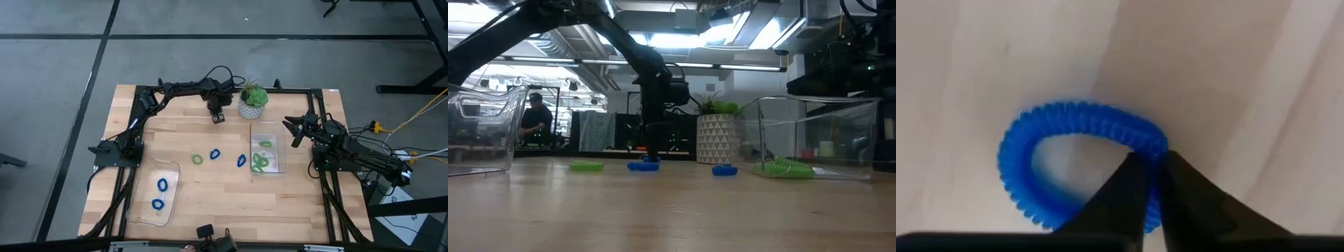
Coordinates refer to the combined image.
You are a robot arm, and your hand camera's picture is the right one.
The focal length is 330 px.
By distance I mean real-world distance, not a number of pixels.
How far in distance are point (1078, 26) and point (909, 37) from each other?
0.176ft

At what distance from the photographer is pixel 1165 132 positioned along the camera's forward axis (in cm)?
10.7

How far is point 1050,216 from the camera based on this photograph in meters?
0.11

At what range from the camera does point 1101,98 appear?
10.5 cm

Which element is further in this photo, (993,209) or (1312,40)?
(993,209)

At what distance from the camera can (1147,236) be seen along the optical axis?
0.12 meters

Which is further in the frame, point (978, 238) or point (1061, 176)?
point (1061, 176)

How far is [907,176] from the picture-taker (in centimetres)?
11.8

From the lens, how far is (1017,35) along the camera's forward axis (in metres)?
0.10

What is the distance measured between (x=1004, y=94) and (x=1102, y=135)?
0.113ft

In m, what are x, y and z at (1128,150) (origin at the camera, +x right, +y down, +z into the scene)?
(0.003, 0.008, 0.111)

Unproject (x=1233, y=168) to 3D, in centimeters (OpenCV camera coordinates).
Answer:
(3.7, 1.4, 10.9)

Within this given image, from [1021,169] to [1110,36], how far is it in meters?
0.05

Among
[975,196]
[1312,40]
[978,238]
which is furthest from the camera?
[975,196]

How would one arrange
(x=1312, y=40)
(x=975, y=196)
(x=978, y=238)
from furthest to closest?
(x=975, y=196)
(x=1312, y=40)
(x=978, y=238)

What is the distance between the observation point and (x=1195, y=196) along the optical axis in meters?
0.07

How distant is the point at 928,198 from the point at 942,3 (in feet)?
0.22

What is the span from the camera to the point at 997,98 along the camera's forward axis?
107 millimetres

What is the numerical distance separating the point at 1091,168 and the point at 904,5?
7.8cm

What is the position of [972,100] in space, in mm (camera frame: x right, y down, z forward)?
(-48, -8, 108)

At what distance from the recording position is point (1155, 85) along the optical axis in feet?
0.34

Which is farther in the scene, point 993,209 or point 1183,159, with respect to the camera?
point 993,209
